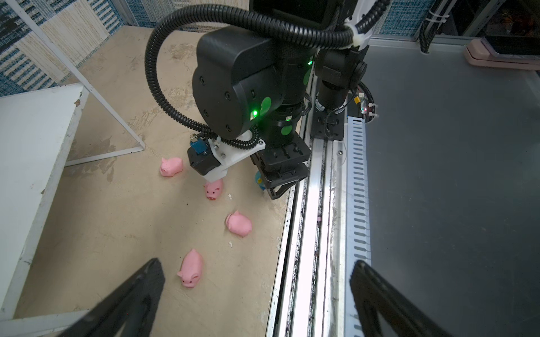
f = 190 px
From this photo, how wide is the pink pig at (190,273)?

1.3 inches

